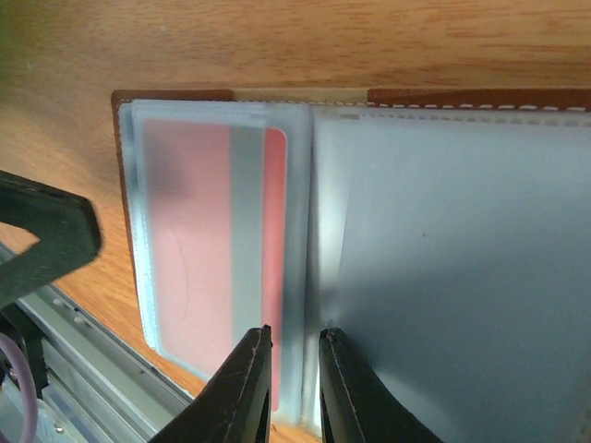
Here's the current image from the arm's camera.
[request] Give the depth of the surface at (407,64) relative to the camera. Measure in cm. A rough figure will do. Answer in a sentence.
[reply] Relative to the camera, the surface at (407,64) sits at a depth of 7cm.
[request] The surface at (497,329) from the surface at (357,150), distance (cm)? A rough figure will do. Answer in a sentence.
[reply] The real-world distance between the surface at (497,329) and the surface at (357,150) is approximately 4cm.
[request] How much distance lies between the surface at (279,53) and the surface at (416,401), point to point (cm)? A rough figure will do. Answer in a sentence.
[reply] From the surface at (279,53) to the surface at (416,401) it is 9cm.
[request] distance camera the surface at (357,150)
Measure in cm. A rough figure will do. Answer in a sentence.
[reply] The range from the camera to the surface at (357,150) is 7cm.
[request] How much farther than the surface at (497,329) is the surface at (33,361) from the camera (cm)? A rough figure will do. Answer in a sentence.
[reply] The surface at (33,361) is more remote from the camera than the surface at (497,329) by 19cm.
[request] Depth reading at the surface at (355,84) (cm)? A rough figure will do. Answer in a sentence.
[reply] Measured from the camera, the surface at (355,84) is 8cm away.
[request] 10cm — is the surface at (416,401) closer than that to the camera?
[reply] Yes.
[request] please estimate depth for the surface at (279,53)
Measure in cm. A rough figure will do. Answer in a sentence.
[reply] The range from the camera to the surface at (279,53) is 9cm.
